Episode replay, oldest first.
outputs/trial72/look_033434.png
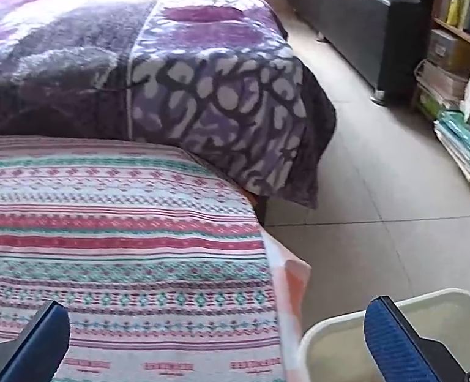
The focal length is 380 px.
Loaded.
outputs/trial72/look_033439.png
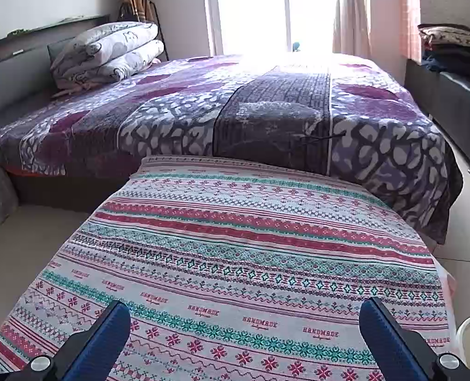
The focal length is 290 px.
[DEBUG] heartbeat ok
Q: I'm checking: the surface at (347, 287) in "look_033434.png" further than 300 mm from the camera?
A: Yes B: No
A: A
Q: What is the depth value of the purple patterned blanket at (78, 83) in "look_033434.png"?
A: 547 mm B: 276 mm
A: A
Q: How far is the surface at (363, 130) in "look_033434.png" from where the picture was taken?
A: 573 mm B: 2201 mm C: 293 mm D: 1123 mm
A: D
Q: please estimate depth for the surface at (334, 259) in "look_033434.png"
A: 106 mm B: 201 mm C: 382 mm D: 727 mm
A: D
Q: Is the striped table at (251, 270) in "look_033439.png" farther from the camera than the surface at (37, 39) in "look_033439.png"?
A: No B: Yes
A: A
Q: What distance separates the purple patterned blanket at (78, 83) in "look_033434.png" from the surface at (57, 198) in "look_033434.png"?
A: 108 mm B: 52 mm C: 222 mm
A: C
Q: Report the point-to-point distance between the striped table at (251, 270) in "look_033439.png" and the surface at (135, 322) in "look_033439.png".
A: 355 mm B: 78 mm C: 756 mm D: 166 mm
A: D
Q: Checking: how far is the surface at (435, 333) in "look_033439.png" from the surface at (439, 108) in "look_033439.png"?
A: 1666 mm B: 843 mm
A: A
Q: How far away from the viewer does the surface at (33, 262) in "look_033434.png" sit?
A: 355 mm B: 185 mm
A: A
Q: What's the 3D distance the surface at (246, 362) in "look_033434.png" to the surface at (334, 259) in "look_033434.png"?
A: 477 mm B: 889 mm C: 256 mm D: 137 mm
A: A
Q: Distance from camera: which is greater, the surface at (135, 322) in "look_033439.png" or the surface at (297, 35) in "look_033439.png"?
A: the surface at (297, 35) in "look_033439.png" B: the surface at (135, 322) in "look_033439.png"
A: A
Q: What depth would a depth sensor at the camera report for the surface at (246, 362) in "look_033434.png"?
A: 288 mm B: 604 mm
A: A
